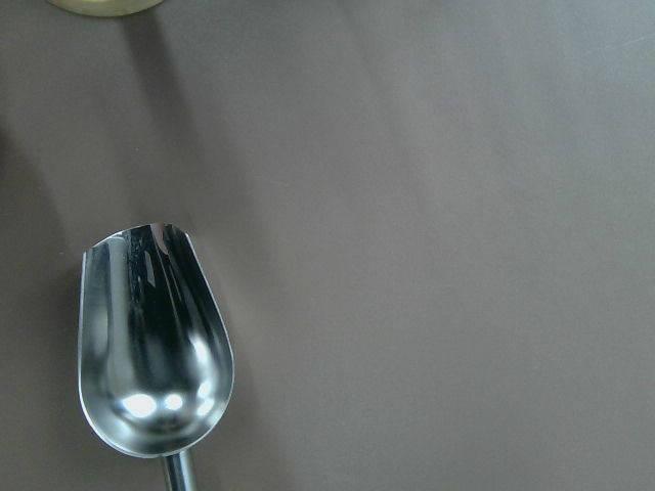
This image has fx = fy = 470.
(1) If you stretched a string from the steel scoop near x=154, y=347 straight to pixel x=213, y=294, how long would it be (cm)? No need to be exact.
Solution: About 5 centimeters.
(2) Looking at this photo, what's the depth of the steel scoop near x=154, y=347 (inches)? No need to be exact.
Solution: It's roughly 12 inches from the lens.
